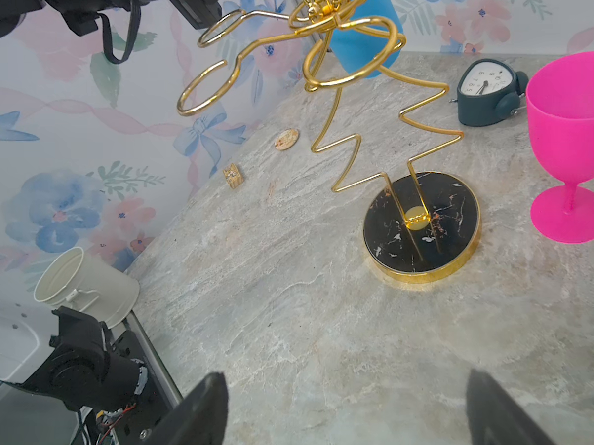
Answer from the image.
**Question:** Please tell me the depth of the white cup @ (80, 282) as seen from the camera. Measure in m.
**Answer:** about 0.523 metres

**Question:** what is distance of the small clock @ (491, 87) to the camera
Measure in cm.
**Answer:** about 48.5 centimetres

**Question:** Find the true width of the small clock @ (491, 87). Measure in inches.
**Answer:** about 3.6 inches

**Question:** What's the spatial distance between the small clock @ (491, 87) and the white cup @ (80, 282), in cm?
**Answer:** about 69.0 centimetres

